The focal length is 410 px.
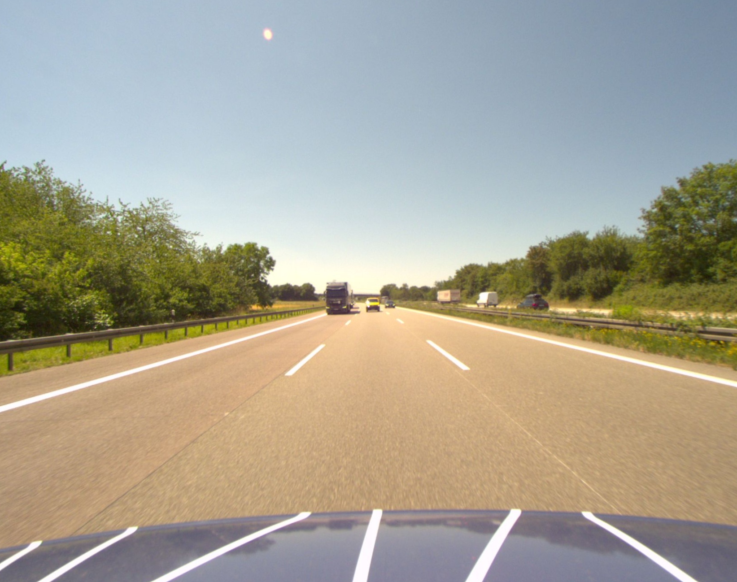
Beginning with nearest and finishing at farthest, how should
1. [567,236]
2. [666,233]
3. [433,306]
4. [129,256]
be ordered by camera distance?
1. [129,256]
2. [666,233]
3. [433,306]
4. [567,236]

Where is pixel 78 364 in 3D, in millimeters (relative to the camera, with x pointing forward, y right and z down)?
(11982, -8380, 2147)

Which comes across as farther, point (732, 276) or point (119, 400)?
point (732, 276)

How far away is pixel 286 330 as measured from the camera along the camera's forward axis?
23.5 meters

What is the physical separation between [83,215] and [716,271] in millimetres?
53510

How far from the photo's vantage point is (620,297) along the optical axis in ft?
162

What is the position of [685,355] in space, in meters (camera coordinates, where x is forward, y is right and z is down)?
(9.85, 7.85, 1.61)

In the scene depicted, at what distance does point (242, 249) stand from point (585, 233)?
5288cm

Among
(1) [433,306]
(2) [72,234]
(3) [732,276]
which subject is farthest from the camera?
(1) [433,306]

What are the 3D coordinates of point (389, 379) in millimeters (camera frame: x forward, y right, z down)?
(8425, 447, 1860)

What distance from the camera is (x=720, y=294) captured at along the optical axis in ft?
114

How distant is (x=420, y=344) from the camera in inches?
564

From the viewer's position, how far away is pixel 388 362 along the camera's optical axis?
10.7m

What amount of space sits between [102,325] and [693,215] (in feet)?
169

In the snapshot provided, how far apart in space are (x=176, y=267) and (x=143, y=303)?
24.6 feet

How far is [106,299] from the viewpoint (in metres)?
21.2

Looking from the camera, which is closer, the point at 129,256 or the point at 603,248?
the point at 129,256

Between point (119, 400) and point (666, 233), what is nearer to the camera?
point (119, 400)

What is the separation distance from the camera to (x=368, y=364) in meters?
10.5

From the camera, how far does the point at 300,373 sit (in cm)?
939

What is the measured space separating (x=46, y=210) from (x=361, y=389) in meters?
28.2

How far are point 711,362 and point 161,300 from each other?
1149 inches

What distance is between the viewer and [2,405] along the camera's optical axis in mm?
7297
